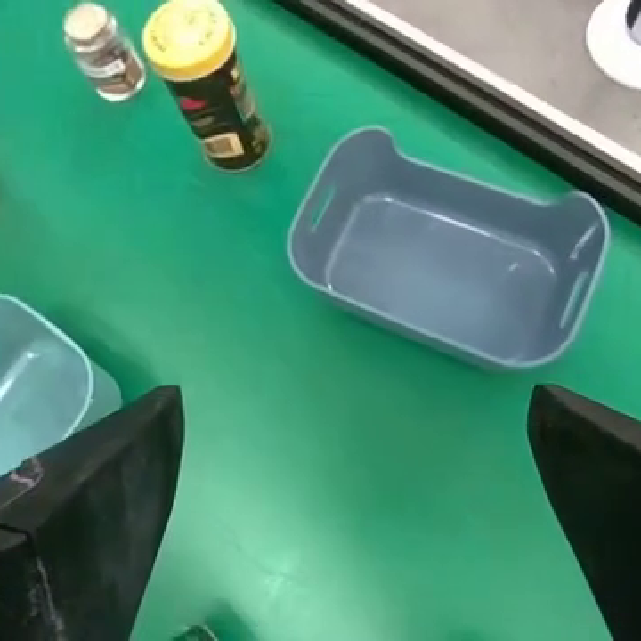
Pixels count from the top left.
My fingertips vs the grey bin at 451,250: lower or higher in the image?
lower

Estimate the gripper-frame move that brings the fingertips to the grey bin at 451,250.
right: 73 mm; down: 31 mm; forward: 257 mm

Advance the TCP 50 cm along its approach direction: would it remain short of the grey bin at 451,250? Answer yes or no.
no

